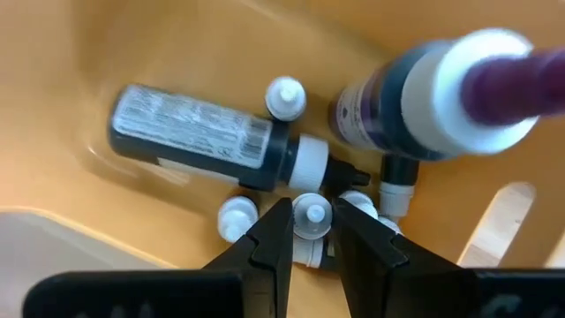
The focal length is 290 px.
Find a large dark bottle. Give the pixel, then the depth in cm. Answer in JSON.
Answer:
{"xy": [203, 137], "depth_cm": 12.0}

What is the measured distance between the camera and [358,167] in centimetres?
15.7

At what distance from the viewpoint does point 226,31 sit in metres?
0.150

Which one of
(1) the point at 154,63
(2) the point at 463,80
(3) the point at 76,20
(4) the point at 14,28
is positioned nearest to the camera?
(2) the point at 463,80

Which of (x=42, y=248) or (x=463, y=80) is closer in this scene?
(x=463, y=80)

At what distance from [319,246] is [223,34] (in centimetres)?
11.7

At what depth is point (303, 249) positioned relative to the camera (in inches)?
4.93

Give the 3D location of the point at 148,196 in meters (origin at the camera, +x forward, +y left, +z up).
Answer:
(0.152, 0.073, -0.020)

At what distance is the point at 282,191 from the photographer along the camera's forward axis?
14.5 cm

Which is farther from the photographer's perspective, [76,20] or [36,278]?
[36,278]

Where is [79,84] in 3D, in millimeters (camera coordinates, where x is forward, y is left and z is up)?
(141, 103, 37)

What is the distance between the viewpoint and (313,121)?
0.156 meters

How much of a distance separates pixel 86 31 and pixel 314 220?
13.5 centimetres

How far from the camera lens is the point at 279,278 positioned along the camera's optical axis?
68 millimetres

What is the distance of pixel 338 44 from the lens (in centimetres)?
15.1

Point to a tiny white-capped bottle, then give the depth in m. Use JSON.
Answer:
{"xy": [311, 212], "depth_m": 0.101}

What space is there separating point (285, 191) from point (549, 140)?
0.104 m

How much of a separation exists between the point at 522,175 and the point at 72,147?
0.195 meters

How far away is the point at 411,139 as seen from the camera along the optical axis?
7.5 cm
